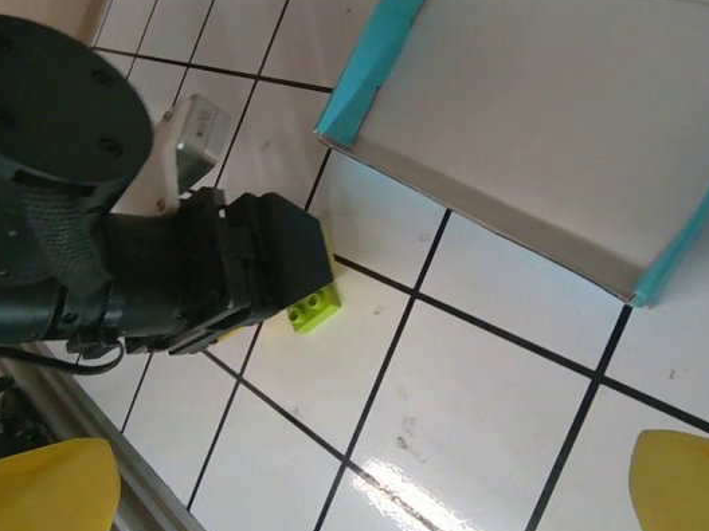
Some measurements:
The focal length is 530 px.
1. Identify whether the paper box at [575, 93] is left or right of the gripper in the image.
That's right.
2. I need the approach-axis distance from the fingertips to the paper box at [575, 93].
19.8 cm ahead.
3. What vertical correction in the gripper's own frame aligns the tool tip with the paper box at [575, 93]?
You'd move 3.4 cm up.
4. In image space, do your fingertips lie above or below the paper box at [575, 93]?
In the picture, the fingertips are below the paper box at [575, 93].
